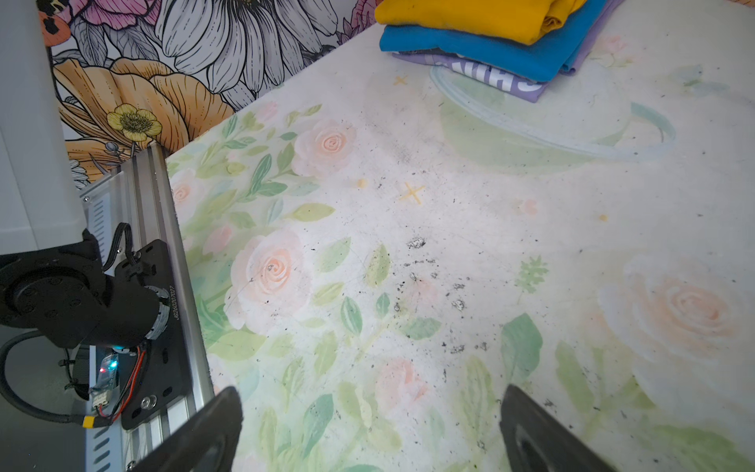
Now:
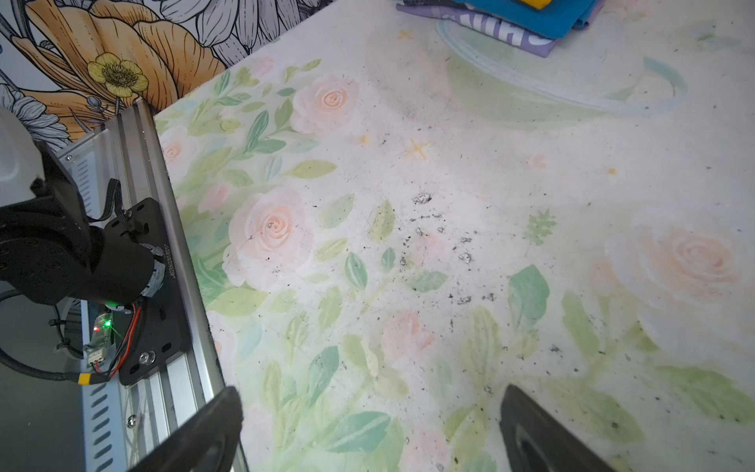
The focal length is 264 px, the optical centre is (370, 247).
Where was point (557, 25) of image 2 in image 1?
[543, 69]
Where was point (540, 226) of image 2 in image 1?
[532, 273]
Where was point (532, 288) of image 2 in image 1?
[525, 337]
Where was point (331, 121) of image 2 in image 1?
[330, 164]
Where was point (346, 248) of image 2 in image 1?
[342, 292]
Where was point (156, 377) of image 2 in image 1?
[156, 421]
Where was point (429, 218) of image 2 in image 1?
[423, 263]
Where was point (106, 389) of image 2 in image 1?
[108, 433]
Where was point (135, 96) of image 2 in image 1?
[149, 140]
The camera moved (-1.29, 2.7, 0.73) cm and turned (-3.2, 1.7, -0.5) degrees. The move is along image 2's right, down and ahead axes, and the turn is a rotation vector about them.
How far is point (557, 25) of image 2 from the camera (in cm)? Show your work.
Same point in image 1: (543, 69)
Lens distortion: small, but non-square pixels can throw off triangulation
Estimated depth: about 27.6 cm
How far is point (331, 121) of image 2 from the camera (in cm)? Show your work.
Same point in image 1: (330, 164)
Lens distortion: small, but non-square pixels can throw off triangulation
Estimated depth: about 32.9 cm
